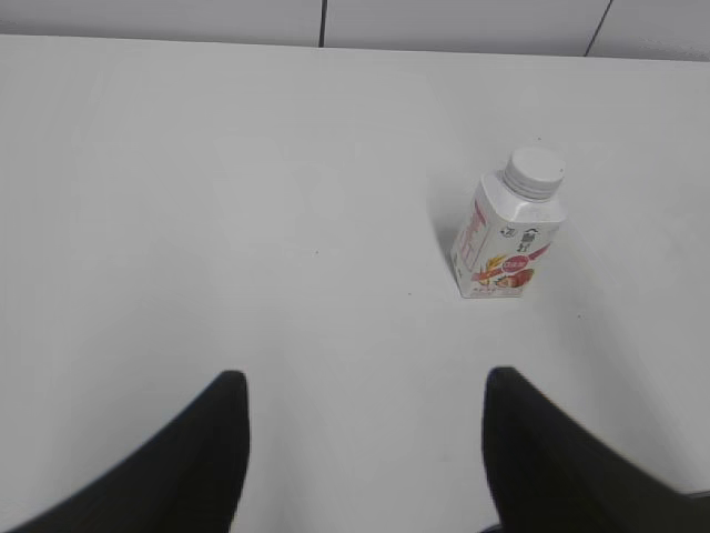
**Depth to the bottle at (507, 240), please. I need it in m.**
0.412 m

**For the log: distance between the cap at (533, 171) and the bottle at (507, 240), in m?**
0.054 m

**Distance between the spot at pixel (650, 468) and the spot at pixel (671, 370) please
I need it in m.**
0.090 m

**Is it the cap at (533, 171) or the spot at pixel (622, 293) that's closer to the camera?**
The cap at (533, 171)

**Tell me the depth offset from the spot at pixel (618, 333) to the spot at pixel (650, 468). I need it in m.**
-0.072 m

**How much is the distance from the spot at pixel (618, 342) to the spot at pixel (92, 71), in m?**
0.618 m

